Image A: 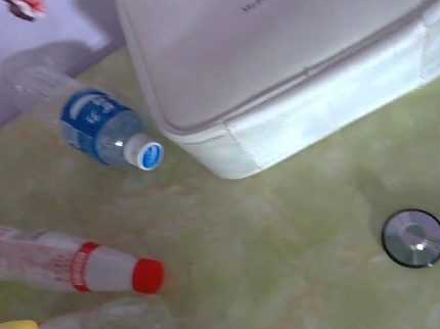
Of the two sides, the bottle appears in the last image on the left.
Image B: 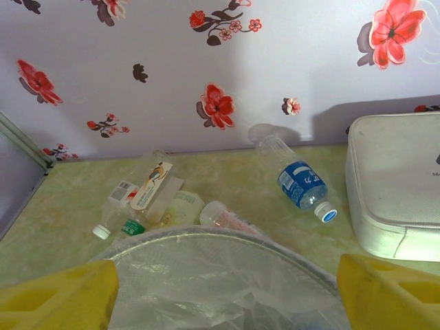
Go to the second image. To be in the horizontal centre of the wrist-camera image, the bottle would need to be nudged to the left.
